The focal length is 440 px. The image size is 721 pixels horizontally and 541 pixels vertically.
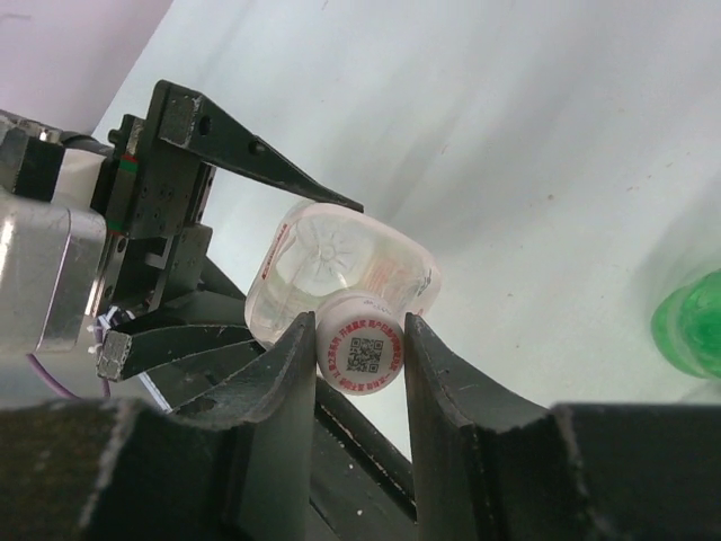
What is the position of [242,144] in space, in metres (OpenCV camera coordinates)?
(-0.053, -0.056, 0.191)

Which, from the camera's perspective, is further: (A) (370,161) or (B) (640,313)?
(A) (370,161)

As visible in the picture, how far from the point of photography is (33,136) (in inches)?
4.33

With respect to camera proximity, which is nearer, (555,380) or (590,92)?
(555,380)

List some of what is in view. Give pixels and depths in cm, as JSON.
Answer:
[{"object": "green bottle", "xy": [691, 325], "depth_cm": 22.6}, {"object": "white cap", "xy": [362, 352], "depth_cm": 14.0}]

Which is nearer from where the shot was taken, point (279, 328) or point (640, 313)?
point (279, 328)

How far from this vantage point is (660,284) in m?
0.32

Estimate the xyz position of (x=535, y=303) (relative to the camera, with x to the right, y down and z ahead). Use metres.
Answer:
(0.137, 0.024, 0.353)

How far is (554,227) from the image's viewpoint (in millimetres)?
357

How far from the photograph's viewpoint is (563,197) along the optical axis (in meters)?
0.36

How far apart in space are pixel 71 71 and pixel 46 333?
2.180 ft

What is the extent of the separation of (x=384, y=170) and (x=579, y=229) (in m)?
0.18

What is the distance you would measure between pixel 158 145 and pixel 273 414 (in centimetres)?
13.3

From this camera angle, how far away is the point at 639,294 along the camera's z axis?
325mm

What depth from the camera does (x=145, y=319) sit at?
18.9 cm

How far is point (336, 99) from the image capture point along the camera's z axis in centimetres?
46.6

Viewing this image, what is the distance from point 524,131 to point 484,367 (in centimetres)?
20.5

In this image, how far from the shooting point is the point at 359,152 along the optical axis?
443mm
